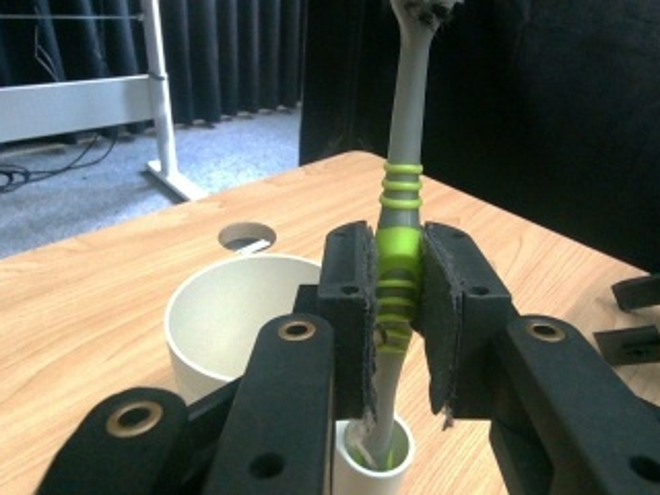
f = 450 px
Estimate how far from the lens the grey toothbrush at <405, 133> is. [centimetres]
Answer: Close to 10.8 centimeters.
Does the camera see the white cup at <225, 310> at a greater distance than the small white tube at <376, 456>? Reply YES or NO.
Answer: YES.
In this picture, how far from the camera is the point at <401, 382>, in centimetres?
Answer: The camera is 27.8 centimeters from the point at <401, 382>.
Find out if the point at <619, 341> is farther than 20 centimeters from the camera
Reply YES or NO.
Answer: YES.
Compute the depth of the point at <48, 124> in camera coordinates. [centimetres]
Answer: Around 145.9 centimeters.
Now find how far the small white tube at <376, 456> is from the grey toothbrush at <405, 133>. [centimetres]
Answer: It comes to 8.1 centimeters.
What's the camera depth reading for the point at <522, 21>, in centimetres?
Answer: It's 109.5 centimeters away.
